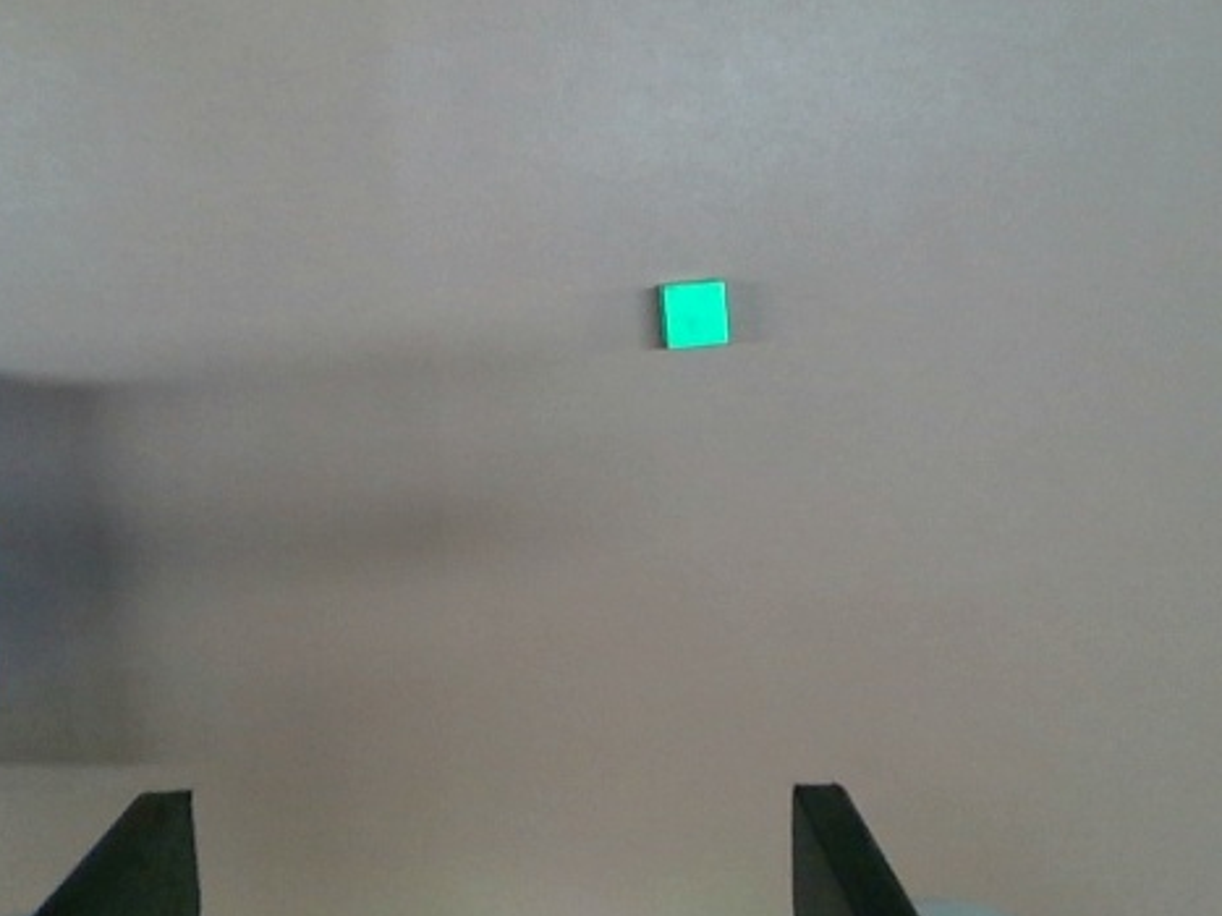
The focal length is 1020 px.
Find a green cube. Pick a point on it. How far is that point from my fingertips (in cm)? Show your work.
Where the fingertips would meet: at (497, 807), depth ≈ 16.4 cm
Green cube: at (694, 304), depth ≈ 58.1 cm
Ahead = object depth - fingertip depth = 58.1 - 16.4 = 41.7 cm
Right of the fingertips ≈ 8.6 cm
Down from the fingertips ≈ -13.6 cm
Total distance = √(ahead² + right² + down²) = √(41.7² + 8.6² + (-13.6)²) = 44.7 cm
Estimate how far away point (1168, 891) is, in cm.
70.4
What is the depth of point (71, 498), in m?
0.651
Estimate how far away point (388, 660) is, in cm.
67.4
